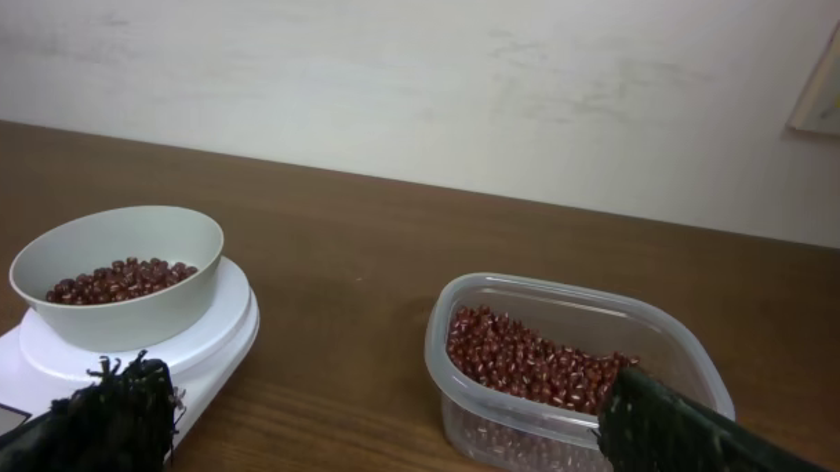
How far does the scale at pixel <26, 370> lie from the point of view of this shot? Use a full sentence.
From the viewpoint of this photo, the scale is 27.3 cm away.
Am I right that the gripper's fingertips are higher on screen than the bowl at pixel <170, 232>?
No.
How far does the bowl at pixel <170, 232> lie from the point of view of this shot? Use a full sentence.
From the viewpoint of this photo, the bowl at pixel <170, 232> is 34.1 cm away.
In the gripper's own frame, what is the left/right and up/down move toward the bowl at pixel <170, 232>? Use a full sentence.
It's 17.3 cm to the left and 7.7 cm down in the gripper's frame.
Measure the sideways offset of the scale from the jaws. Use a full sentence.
To line the gripper up with the scale, it needs to move 22.7 cm to the left.
